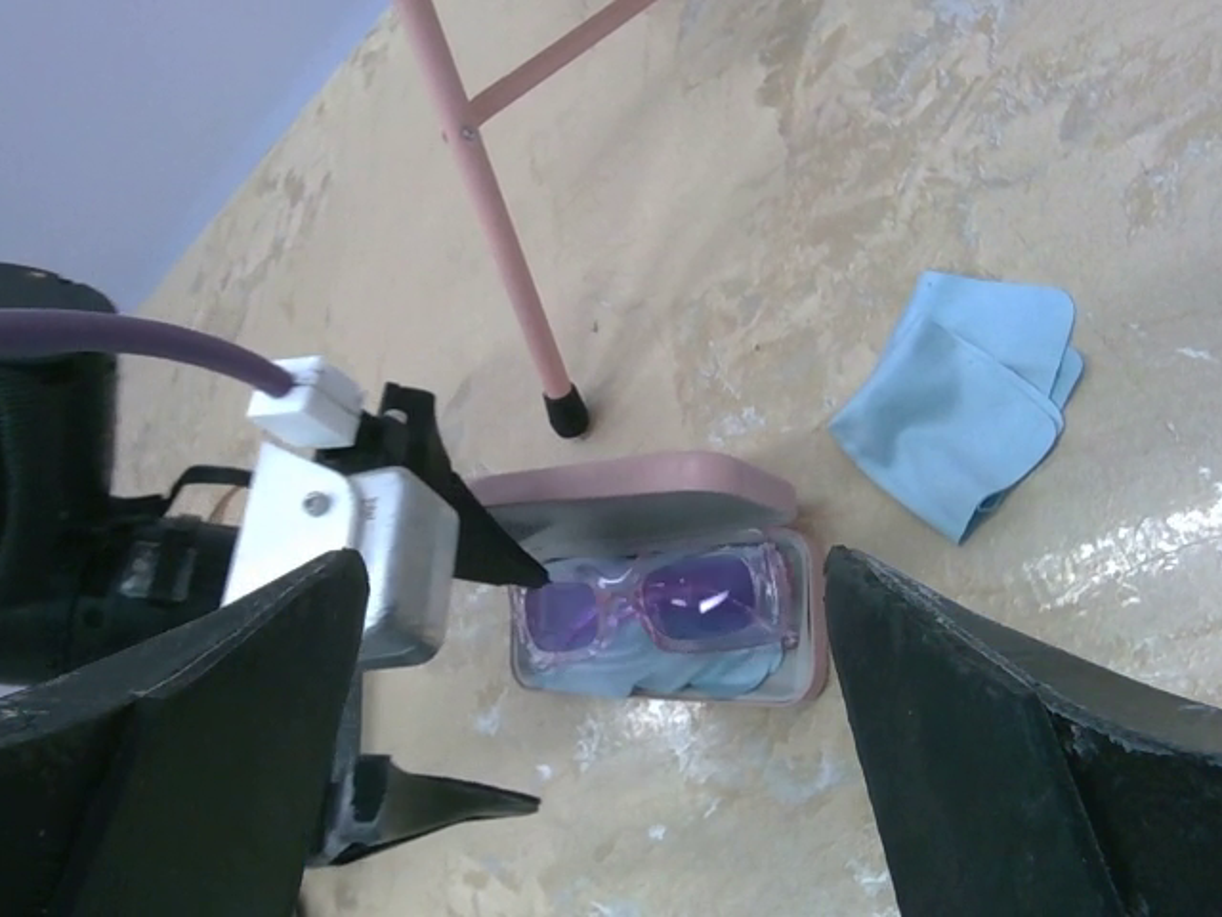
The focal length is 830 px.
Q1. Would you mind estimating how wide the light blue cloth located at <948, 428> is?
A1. 0.07 m.

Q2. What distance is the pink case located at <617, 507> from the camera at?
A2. 0.31 m.

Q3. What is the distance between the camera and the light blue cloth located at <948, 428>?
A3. 0.30 m.

